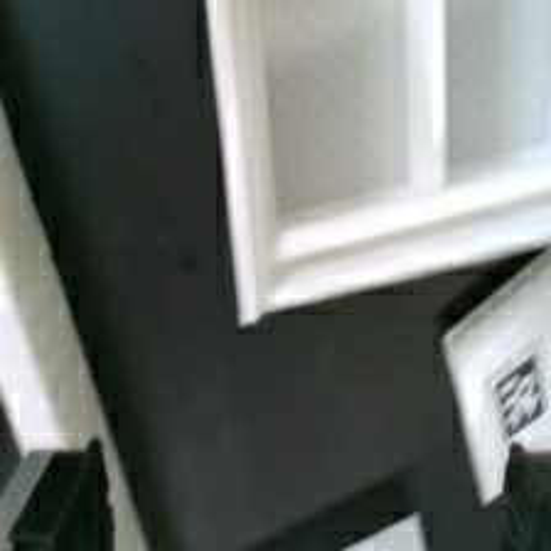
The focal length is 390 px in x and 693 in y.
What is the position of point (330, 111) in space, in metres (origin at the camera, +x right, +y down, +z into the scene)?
(0.024, -0.041, 0.178)

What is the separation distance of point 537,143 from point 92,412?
0.23 meters

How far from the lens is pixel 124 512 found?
214 mm

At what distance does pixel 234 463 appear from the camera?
21.6cm

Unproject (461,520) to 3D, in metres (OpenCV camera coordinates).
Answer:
(0.102, 0.079, 0.218)

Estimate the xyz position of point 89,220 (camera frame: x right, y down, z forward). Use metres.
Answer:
(-0.093, -0.014, 0.192)

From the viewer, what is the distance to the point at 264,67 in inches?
6.86

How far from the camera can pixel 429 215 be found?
134mm

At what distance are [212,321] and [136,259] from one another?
4.2 centimetres

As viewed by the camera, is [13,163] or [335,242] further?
[13,163]

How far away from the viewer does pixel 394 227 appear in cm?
13.5

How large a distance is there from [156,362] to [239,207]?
103 millimetres

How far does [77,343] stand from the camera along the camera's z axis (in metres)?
0.20

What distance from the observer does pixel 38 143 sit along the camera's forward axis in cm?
18.6

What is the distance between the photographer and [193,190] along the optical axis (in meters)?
0.19

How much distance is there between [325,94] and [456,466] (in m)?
0.13

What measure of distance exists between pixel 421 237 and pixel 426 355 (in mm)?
78

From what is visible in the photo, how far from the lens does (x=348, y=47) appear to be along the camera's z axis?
0.565 feet

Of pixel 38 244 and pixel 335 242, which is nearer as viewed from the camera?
pixel 335 242

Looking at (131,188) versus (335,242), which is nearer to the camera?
(335,242)

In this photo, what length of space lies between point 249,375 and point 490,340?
11.8 cm
